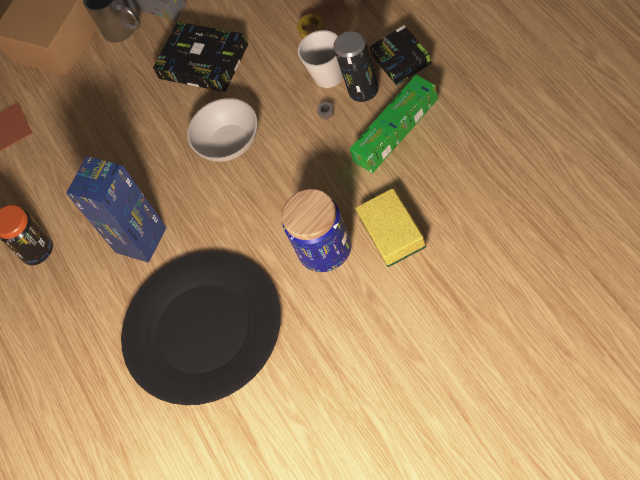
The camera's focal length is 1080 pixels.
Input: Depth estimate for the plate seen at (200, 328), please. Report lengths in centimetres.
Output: 171 cm
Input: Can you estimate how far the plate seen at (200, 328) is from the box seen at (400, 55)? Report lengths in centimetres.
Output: 58 cm
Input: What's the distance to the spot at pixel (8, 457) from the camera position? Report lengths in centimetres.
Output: 168 cm
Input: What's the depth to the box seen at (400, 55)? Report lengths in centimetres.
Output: 184 cm
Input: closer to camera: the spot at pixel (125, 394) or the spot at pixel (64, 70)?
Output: The spot at pixel (125, 394)
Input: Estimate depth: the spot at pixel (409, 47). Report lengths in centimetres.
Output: 185 cm
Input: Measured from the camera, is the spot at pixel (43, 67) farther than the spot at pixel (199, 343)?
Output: Yes
